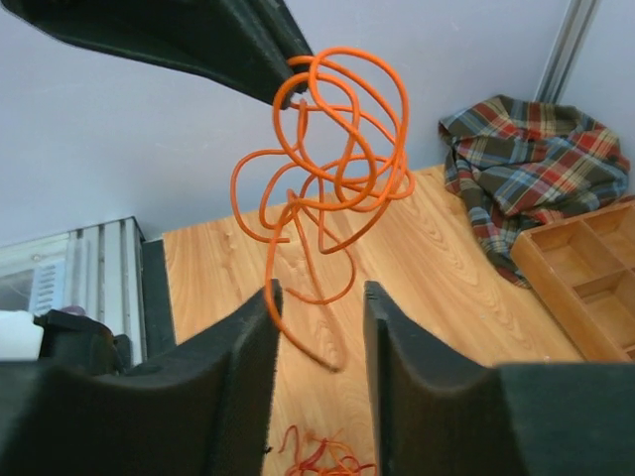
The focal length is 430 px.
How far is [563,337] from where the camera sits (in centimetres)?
48.6

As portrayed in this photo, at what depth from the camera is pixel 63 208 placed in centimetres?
61.5

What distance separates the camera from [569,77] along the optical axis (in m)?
0.695

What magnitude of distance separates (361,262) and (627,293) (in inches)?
12.80

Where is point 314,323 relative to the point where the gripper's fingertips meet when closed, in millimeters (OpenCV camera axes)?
(-6, 85, 369)

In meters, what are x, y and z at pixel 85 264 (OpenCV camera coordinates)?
(-0.314, 0.036, 0.596)

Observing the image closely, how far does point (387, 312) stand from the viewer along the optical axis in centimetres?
10.9

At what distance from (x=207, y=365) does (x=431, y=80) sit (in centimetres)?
66.5

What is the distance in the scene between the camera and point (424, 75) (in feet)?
2.110

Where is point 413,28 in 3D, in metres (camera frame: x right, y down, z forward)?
(0.134, -0.293, 0.584)

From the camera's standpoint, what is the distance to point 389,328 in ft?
0.322

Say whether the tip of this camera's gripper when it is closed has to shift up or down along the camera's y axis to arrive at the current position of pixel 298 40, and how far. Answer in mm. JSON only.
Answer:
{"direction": "up", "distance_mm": 76}

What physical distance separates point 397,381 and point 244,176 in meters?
0.616

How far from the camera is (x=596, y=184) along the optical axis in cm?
60.1

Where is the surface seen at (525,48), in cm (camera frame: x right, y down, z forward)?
(33.5, -30.6, 66.3)

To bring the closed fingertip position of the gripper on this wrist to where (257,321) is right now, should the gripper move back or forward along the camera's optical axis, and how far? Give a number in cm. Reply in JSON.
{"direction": "back", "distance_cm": 4.0}

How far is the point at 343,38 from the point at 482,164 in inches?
11.05

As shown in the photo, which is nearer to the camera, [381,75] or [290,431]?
[290,431]

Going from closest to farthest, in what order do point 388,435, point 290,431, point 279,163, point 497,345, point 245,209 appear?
point 388,435
point 290,431
point 497,345
point 279,163
point 245,209

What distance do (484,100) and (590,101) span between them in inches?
6.60

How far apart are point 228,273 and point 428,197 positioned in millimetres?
324

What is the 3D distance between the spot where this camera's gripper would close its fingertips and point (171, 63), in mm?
88

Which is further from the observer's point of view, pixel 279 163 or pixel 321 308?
pixel 279 163

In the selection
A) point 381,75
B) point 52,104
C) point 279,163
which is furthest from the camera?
point 279,163

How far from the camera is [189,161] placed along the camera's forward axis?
62.4 centimetres

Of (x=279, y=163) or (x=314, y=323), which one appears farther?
(x=279, y=163)

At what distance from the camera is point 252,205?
71.3 centimetres
